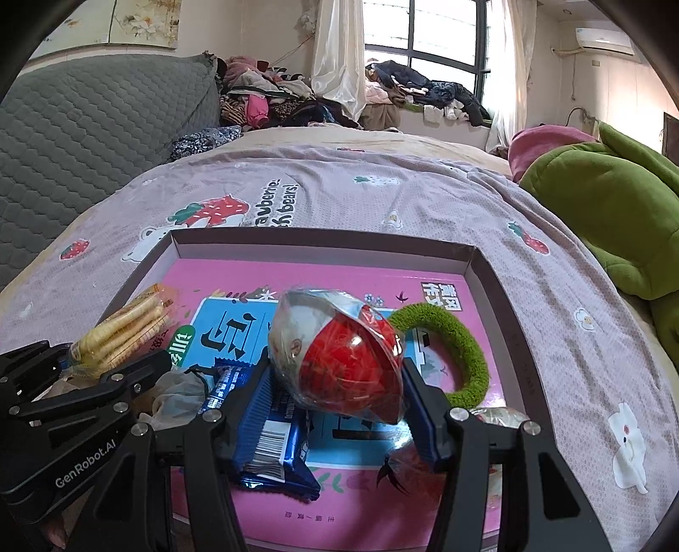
> If you read the image row by row starting at the top edge, which of the blue wrapper or the pink book comes up first?
Options: the pink book | the blue wrapper
the pink book
> Would the camera flash's light be weaker by the time it reached the toy egg at (339, 356) than at the pink book?
Options: yes | no
no
